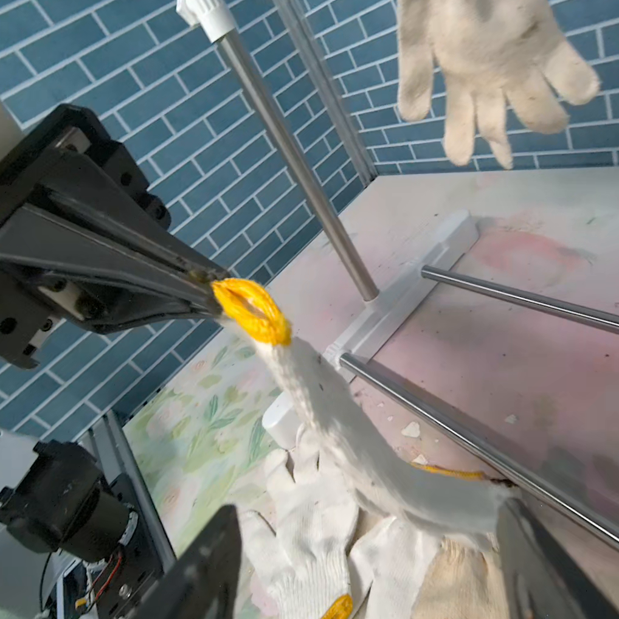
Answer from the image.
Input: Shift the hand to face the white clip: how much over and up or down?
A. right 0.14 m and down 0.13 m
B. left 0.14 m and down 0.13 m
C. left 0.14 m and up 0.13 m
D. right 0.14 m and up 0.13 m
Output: C
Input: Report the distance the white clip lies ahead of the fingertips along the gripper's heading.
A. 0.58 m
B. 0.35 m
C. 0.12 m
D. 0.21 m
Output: B
